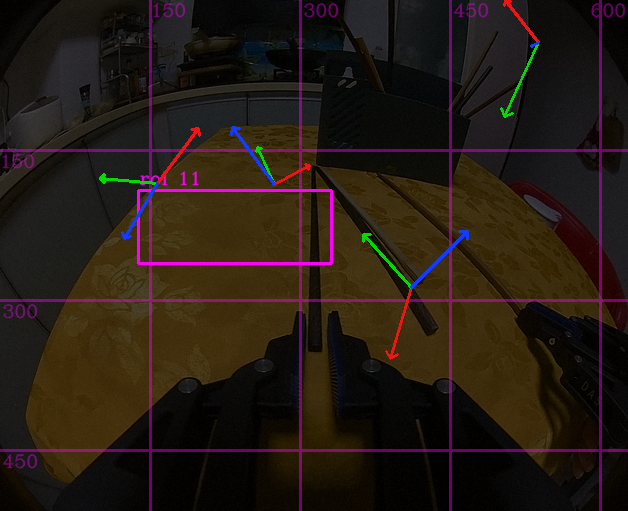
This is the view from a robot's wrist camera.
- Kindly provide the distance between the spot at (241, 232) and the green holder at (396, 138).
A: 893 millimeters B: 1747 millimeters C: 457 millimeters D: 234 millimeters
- D: 234 millimeters
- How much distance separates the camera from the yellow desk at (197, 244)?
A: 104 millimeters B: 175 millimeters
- B: 175 millimeters
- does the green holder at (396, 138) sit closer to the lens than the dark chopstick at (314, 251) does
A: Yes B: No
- B: No
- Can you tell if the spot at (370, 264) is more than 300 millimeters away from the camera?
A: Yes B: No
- B: No
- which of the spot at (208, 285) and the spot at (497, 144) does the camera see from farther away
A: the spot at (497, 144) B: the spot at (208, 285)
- A: the spot at (497, 144)
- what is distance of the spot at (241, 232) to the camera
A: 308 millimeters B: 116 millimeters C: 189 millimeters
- C: 189 millimeters
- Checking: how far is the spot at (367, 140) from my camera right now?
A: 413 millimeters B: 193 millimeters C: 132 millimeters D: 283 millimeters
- D: 283 millimeters
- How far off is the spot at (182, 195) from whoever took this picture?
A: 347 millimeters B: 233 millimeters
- B: 233 millimeters
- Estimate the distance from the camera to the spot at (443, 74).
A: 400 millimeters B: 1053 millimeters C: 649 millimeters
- C: 649 millimeters
